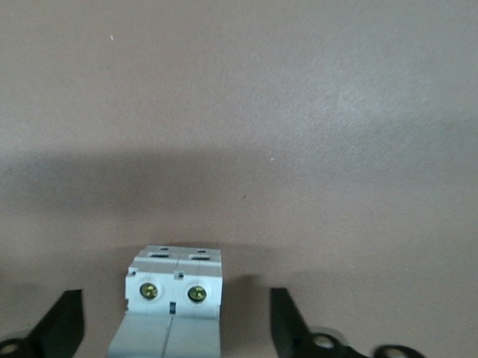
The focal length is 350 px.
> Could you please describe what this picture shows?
A white circuit breaker lies on a plain greyish-brown surface, between the two black fingers of a gripper at the bottom of the picture.
> Estimate the distance from the fingertips to the breaker at (170,317). Answer in mm.
The fingertips are 33 mm from the breaker at (170,317).
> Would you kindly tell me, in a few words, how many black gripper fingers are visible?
Two gripper fingers.
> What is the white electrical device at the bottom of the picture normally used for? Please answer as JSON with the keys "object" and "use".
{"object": "circuit breaker", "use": "cutting off the current in an electrical circuit when there is an overload or short circuit"}
